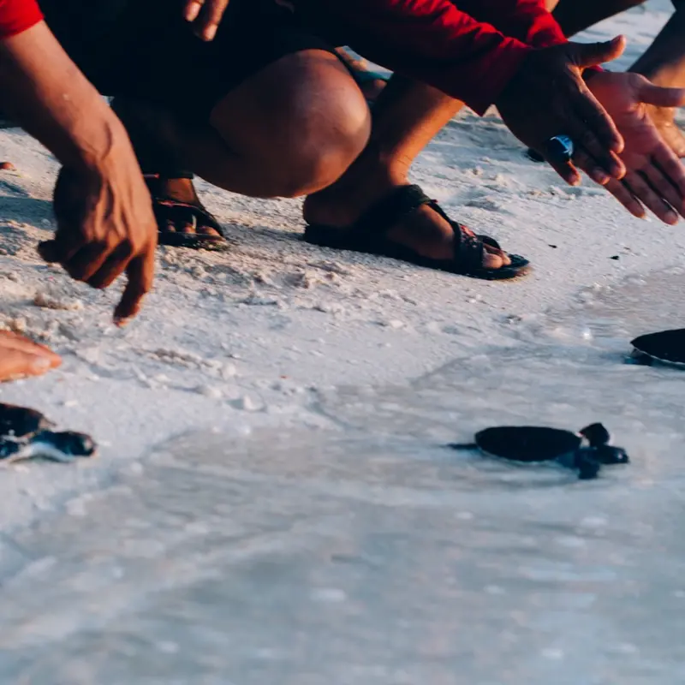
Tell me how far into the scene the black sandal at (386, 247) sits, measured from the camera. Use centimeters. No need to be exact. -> 167cm.
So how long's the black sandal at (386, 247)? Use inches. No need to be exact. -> 9in.
